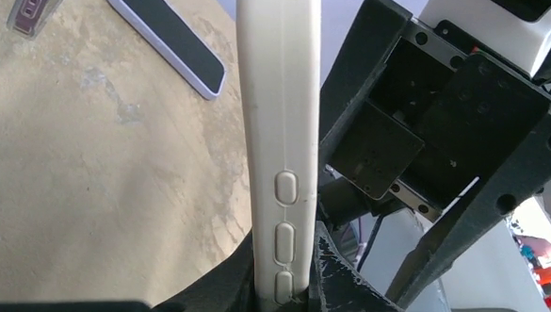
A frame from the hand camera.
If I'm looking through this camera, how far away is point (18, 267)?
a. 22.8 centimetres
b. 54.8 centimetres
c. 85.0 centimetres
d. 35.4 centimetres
a.

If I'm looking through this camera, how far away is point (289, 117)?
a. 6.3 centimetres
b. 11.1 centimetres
a.

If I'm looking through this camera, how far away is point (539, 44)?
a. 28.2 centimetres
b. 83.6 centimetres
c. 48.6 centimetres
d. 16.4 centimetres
d.

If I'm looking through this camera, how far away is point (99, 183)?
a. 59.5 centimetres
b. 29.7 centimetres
b.

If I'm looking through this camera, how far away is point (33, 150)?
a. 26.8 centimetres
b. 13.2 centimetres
a.

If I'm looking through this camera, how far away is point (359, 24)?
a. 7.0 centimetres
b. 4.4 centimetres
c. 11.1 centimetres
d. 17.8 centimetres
d.

